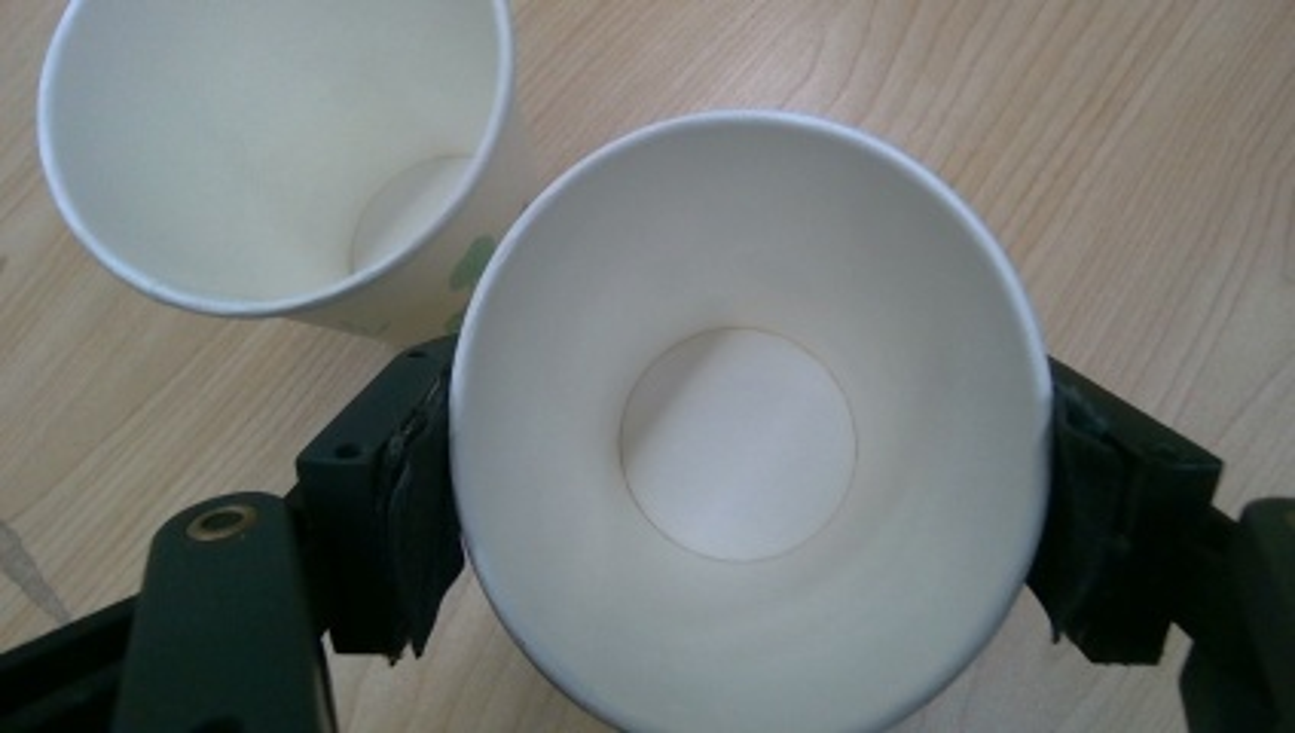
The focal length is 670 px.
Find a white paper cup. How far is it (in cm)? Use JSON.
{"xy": [752, 392], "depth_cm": 13.7}
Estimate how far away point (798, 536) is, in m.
0.123
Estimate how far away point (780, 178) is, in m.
0.091
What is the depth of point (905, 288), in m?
0.094
